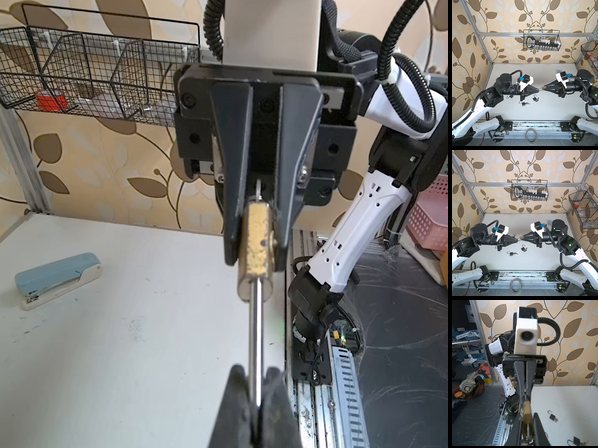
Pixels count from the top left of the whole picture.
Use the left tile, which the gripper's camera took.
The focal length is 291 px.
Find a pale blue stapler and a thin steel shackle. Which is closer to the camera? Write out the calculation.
Pale blue stapler: pixel (58, 277), depth ≈ 58.8 cm
Thin steel shackle: pixel (256, 320), depth ≈ 8.8 cm
Comparison: 8.8 < 58.8
Closer: thin steel shackle
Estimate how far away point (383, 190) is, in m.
0.447
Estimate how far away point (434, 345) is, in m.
0.588
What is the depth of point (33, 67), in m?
0.640
